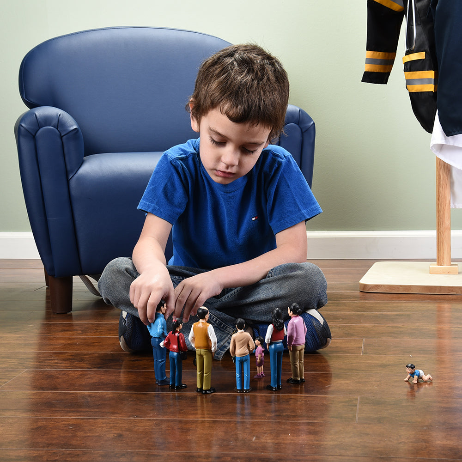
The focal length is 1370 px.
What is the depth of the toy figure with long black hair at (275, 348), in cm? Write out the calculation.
Edges: (278, 308), (271, 390)
Actual size ≈ 11.5 cm
Size in the image = √((278 - 271)² + (390 - 308)²) = 82 px
Depth = focal length × actual size / size in the image = 1370 × 11.5 / 82 = 192.1 cm
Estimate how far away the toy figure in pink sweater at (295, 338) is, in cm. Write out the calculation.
Edges: (298, 304), (295, 383)
Actual size ≈ 11.2 cm
Size in the image = √((298 - 295)² + (383 - 304)²) = 79 px
Depth = focal length × actual size / size in the image = 1370 × 11.2 / 79 = 194.2 cm
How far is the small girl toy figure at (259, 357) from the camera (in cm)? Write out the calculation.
Edges: (259, 336), (259, 378)
Actual size ≈ 6.1 cm
Size in the image = 378 - 336 = 42 px
Depth = focal length × actual size / size in the image = 1370 × 6.1 / 42 = 199.0 cm
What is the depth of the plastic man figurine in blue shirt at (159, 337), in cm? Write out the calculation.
Edges: (160, 301), (163, 385)
Actual size ≈ 11.9 cm
Size in the image = √((163 - 160)² + (385 - 301)²) = 84 px
Depth = focal length × actual size / size in the image = 1370 × 11.9 / 84 = 194.1 cm
